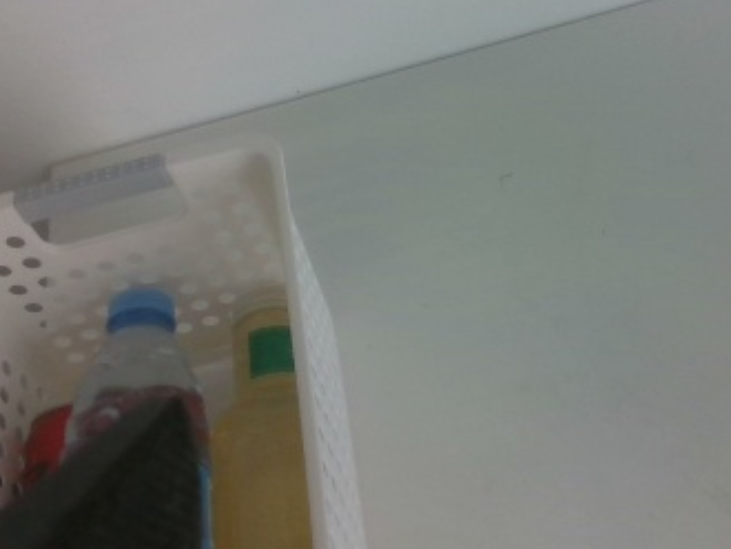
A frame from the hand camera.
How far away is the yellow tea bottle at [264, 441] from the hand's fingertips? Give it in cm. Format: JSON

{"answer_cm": 38.2}

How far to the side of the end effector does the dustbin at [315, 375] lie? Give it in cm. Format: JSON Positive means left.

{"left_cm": 7.3}

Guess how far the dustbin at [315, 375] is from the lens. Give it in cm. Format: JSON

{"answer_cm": 42.0}

